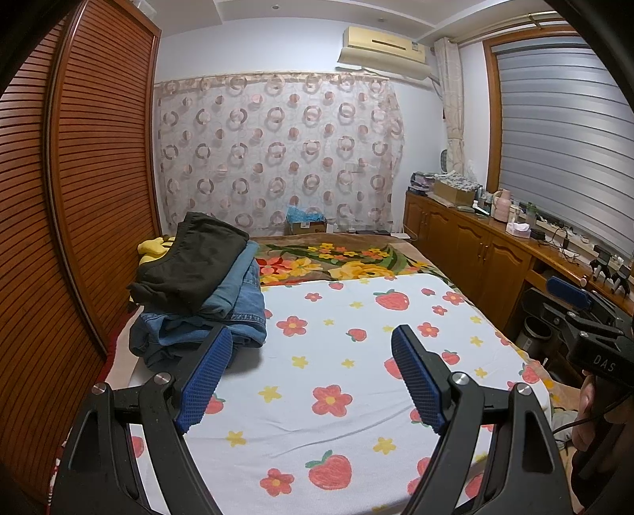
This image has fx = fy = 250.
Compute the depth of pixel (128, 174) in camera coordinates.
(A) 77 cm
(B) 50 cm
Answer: A
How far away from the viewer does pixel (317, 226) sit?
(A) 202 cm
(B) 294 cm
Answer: A
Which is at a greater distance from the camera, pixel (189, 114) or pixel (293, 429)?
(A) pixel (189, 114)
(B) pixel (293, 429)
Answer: A
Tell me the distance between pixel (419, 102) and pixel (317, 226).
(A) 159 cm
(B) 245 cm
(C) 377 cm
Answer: A
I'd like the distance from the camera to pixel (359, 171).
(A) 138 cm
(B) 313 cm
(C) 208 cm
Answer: C
